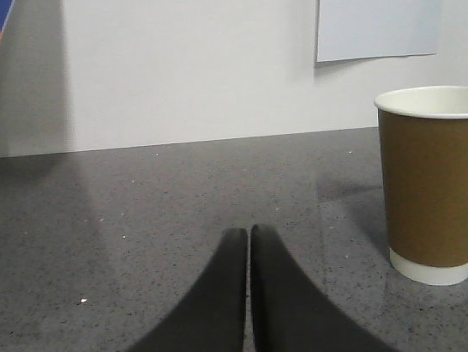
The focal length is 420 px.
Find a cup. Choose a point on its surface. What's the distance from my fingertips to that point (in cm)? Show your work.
Where the fingertips would meet: pixel (247, 252), depth ≈ 12.0 cm
Cup: pixel (441, 131), depth ≈ 26.9 cm
Ahead = object depth - fingertip depth = 26.9 - 12.0 = 14.9 cm
Right of the fingertips ≈ 12.3 cm
Down from the fingertips ≈ -3.9 cm
Distance = sqrt(ahead^2 + right^2 + down^2) = sqrt(14.9^2 + 12.3^2 + (-3.9)^2) = 19.7 cm
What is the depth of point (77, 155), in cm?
64.5
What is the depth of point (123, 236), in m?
0.40
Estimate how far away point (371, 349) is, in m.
0.06
